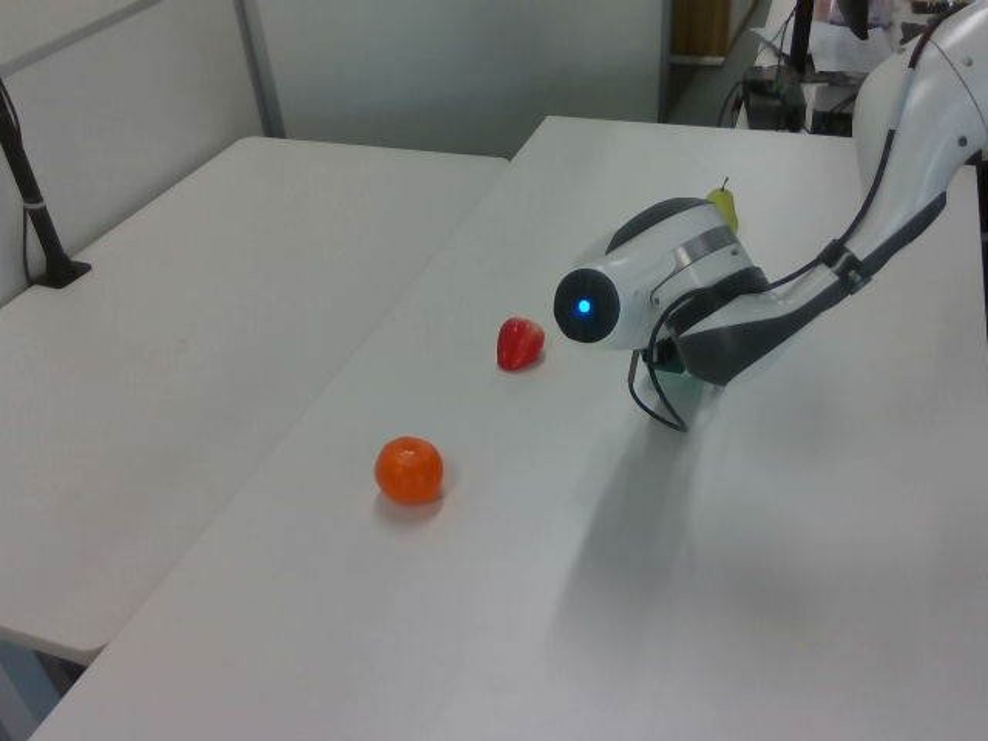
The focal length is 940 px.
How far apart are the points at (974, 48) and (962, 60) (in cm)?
1.2
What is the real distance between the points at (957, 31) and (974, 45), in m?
0.021
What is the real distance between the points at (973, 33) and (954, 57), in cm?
2.3
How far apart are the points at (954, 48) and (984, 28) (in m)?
0.025
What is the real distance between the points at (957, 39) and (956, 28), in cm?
1.2
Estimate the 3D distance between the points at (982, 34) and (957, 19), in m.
0.031
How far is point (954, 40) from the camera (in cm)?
75.1
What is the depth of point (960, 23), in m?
0.756
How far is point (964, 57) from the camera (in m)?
0.744
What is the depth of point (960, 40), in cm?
74.8
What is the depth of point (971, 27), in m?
0.748
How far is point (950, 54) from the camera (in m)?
0.749
